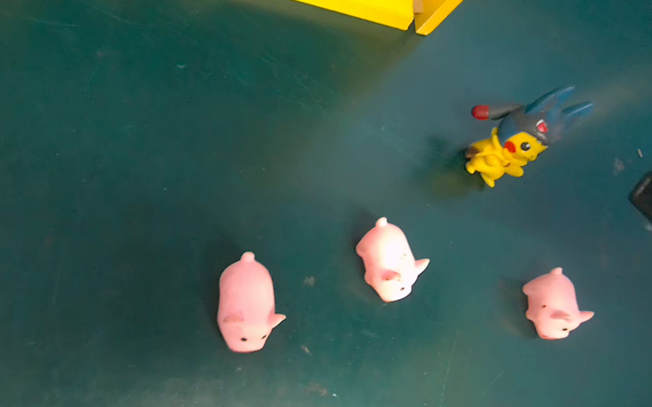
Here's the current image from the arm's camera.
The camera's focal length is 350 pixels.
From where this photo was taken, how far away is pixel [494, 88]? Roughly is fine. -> ~36 cm
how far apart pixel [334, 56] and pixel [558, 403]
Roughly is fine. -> ~30 cm
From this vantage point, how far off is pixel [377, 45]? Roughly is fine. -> ~30 cm
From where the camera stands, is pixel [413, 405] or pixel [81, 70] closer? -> pixel [81, 70]
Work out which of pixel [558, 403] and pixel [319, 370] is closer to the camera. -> pixel [319, 370]
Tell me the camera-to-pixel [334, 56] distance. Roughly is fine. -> ~27 cm
